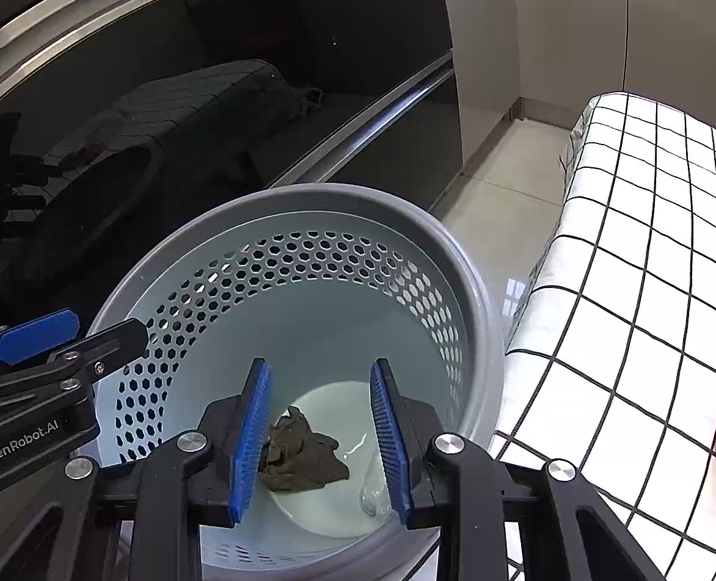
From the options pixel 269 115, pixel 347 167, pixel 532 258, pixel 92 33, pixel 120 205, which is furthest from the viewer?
pixel 532 258

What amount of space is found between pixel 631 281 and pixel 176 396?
0.358m

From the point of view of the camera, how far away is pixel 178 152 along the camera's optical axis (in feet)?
1.015

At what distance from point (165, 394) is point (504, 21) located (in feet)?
3.685

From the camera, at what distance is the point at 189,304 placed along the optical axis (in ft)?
0.971

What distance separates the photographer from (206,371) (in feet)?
1.060

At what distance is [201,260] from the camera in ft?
0.943

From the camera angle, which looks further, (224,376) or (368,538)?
(224,376)

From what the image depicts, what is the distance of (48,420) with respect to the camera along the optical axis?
78 millimetres

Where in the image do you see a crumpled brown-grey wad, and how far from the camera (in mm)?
(303,454), 375 mm

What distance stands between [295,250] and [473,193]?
0.736 m

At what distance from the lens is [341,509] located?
0.350 m

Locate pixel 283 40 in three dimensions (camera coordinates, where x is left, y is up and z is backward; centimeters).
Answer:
(7.5, 27.5, -34.1)

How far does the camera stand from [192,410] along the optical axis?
0.995 ft

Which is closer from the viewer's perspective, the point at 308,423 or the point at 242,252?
the point at 242,252

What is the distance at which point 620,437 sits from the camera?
142 mm

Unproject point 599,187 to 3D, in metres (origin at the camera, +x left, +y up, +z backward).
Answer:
(-0.195, 0.080, -0.248)

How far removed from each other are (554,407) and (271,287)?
0.253m
